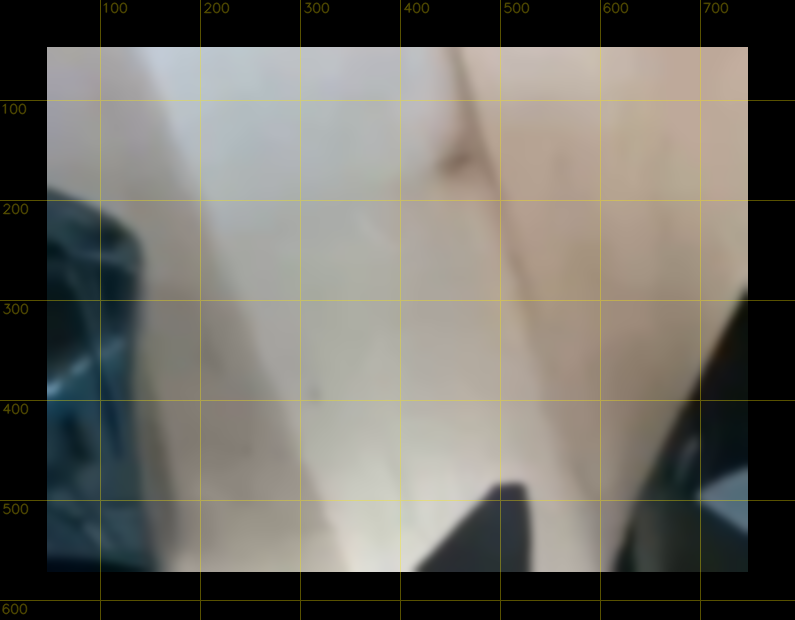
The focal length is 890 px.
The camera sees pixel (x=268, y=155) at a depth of 14.5 cm.
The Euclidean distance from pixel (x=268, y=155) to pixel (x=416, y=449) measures 5.2 cm.
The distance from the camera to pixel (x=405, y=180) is 13.9 cm.
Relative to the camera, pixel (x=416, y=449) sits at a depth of 14.6 cm.
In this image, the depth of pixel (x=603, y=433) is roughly 13.7 cm.
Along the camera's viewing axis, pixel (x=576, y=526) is 14.1 cm out.
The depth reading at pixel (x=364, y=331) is 14.5 cm.
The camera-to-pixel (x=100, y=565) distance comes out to 14.0 cm.
